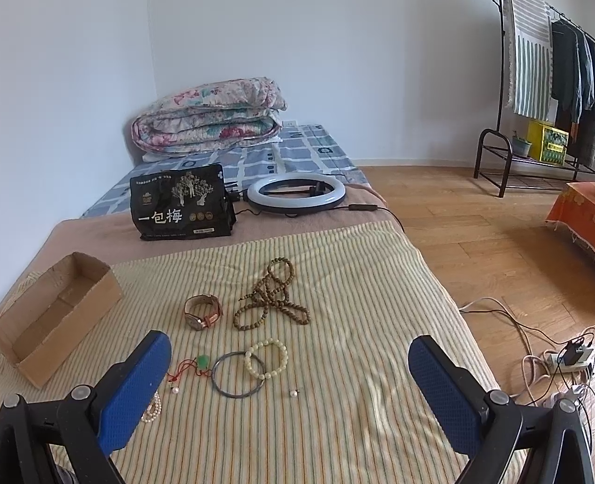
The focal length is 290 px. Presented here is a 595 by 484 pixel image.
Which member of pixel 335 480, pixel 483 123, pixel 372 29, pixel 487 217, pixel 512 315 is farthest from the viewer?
pixel 483 123

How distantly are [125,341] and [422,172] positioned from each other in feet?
6.37

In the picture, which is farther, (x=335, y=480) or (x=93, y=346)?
(x=93, y=346)

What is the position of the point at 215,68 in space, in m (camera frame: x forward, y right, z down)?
(1.463, -0.488, -1.054)

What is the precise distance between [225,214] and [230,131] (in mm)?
825

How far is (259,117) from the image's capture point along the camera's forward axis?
1231 mm

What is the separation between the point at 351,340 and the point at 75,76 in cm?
124.1

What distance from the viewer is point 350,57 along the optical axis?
1491mm

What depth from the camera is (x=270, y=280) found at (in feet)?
1.55

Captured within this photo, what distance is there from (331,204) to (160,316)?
0.45 metres

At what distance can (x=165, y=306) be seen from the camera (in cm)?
42.9

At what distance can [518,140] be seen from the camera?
1395mm

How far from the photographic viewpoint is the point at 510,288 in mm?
840

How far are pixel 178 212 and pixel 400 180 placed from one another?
1.47 m

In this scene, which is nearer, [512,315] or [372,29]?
[512,315]

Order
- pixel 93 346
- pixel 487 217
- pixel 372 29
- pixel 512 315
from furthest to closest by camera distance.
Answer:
pixel 372 29
pixel 487 217
pixel 512 315
pixel 93 346

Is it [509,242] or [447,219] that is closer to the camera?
[509,242]

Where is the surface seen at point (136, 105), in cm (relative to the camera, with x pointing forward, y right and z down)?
(124.2, -85.7, -74.2)

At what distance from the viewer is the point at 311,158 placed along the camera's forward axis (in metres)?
1.09

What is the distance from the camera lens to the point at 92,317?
379 millimetres

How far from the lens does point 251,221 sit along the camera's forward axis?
65.2cm

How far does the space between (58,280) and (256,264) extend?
16.83 inches

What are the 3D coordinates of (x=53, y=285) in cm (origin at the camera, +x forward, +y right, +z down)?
(42.5, -49.7, 8.6)
